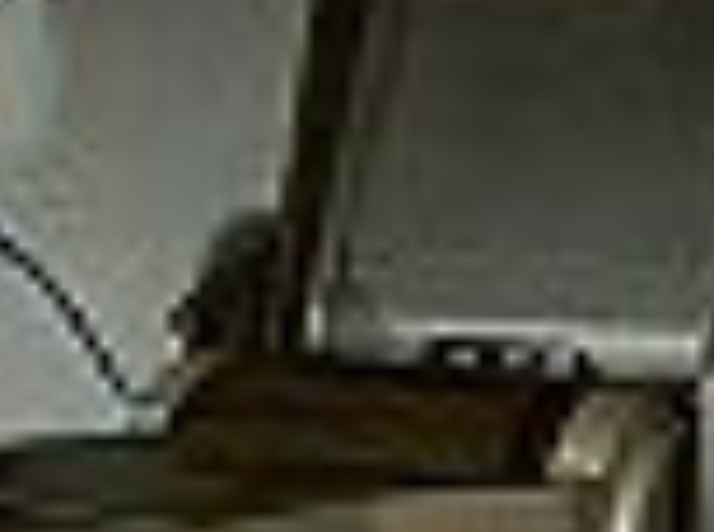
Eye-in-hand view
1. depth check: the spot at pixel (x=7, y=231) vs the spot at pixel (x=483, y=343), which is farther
spot at pixel (x=7, y=231)
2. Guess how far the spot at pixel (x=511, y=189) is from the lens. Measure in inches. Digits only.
19.4
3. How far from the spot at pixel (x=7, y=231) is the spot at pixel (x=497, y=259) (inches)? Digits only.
8.9
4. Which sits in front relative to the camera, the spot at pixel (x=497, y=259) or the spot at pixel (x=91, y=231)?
spot at pixel (x=497, y=259)
